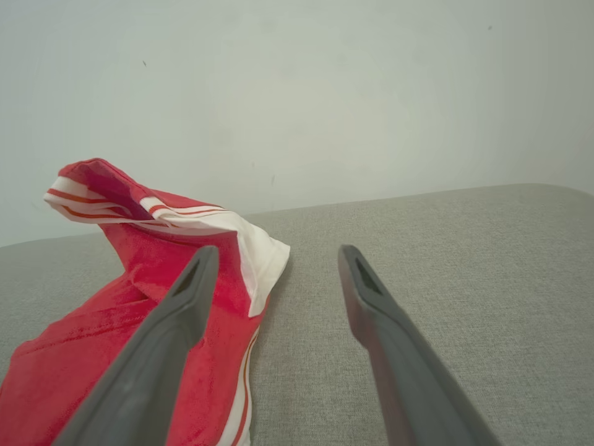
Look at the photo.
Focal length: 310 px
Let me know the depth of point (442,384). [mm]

Roughly 62 mm.

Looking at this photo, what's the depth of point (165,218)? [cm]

Its depth is about 19.2 cm.

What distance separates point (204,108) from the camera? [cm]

It's roughly 52.3 cm from the lens.

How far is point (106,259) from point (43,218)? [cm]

It comes to 43.1 cm.

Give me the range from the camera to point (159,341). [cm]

6.8 cm, roughly.

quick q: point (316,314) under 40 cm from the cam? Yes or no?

yes

